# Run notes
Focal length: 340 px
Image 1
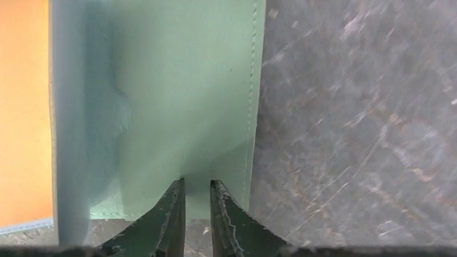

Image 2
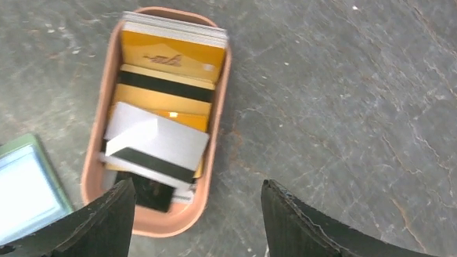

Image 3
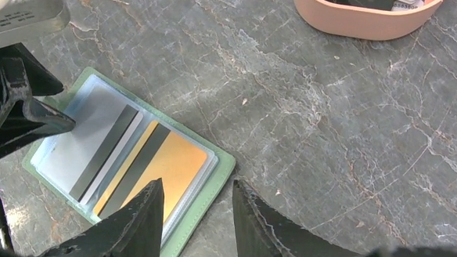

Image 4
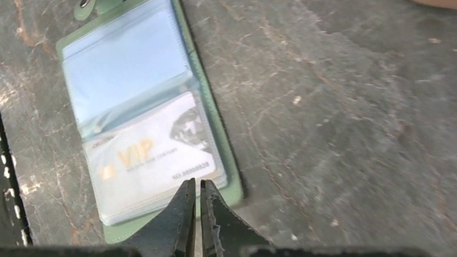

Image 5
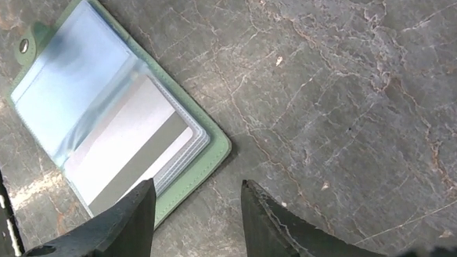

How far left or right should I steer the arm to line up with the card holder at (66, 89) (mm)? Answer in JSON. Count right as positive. {"right_mm": -90}
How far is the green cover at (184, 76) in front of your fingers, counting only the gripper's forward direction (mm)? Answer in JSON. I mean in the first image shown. {"result_mm": 39}
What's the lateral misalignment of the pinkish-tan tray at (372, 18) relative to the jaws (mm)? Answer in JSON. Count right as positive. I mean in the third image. {"right_mm": 110}
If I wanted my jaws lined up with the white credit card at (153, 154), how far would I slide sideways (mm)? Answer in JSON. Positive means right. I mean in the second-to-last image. {"right_mm": -29}
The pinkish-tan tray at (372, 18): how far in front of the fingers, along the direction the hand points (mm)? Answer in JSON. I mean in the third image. {"result_mm": 117}
